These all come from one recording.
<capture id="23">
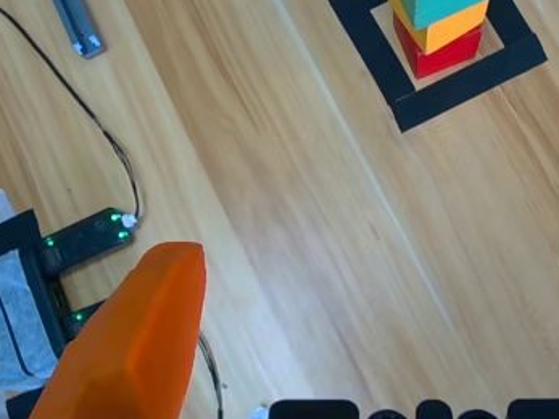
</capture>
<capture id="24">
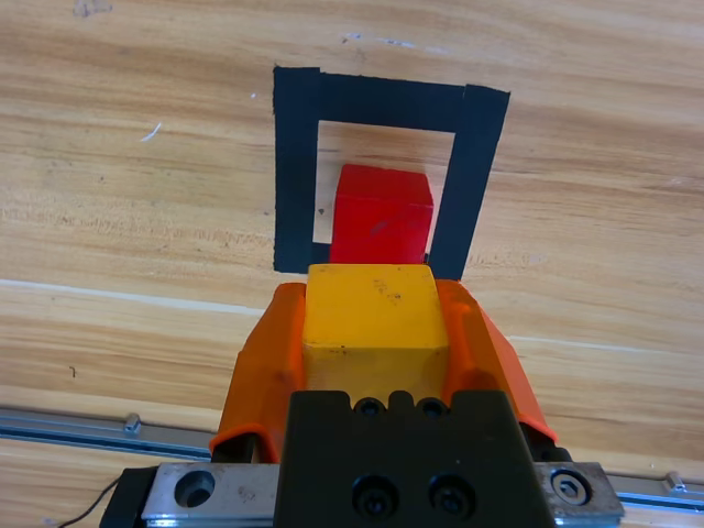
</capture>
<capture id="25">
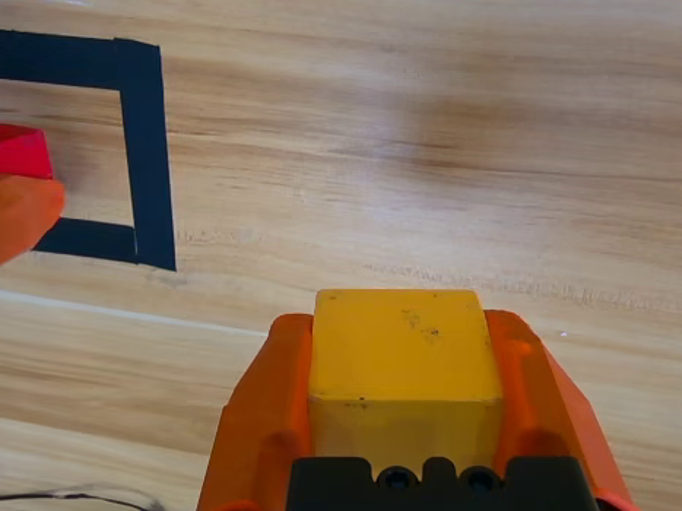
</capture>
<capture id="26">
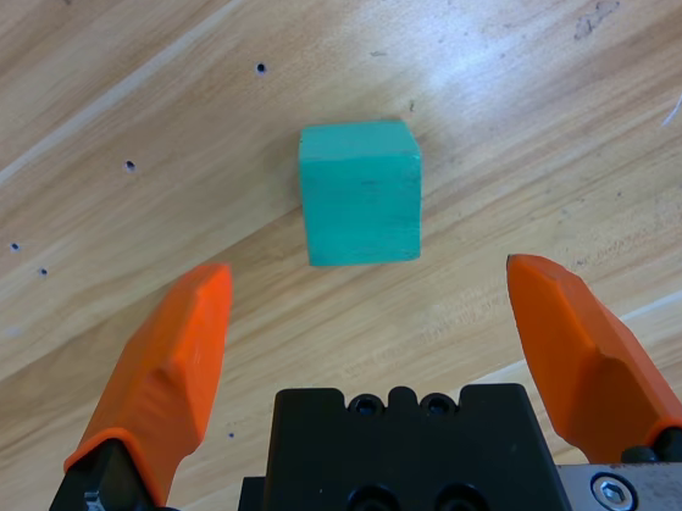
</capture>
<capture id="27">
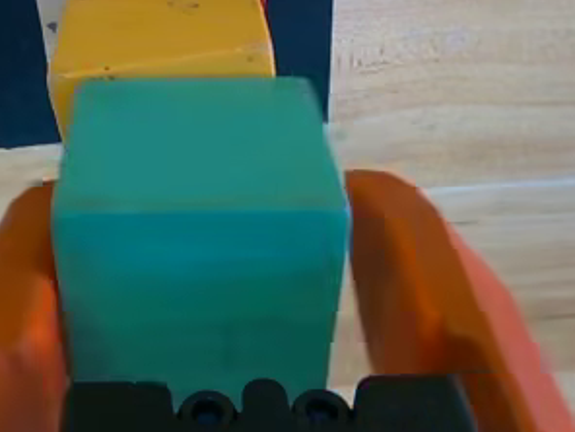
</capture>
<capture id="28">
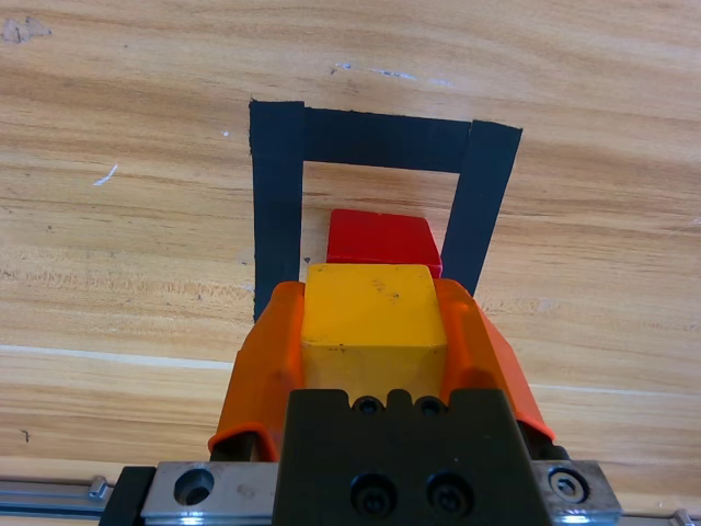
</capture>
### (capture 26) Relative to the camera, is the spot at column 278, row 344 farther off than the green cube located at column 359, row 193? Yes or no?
Yes

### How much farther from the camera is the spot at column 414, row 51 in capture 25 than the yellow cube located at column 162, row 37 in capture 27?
8.8 centimetres

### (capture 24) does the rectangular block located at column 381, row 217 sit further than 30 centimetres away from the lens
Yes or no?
No

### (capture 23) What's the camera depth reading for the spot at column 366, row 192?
38.5 centimetres

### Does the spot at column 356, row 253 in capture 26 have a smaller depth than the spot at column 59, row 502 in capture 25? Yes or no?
Yes

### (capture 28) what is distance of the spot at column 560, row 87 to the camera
15.4 centimetres

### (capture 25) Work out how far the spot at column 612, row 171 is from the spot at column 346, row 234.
11.4 centimetres

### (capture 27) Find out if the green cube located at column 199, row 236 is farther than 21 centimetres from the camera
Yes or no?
No

